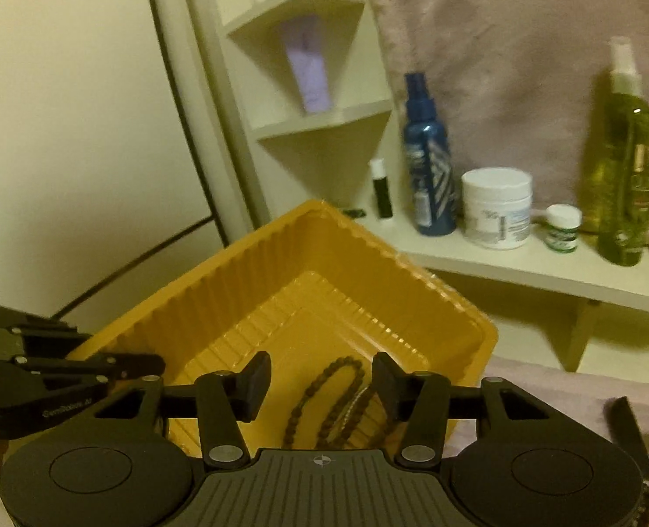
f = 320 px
> What's the camera's distance to the surface at (x=80, y=279), in centimetres? Leave out the unit.
37.9
> Say the depth of the surface at (x=306, y=434). Use centimetres. Leave out the unit.
22.1
> Has the surface at (x=339, y=217) got more than 50 cm of space between it and the camera?
no
> Depth to the surface at (x=387, y=20), please. Use centimetres. Leave out the unit.
25.1
> How far back from the lens is the surface at (x=336, y=227), in centimetres? Leave out the unit.
29.7
> From this vantage point, how far off is the surface at (x=529, y=113), in centimetres? Leave out the unit.
21.9
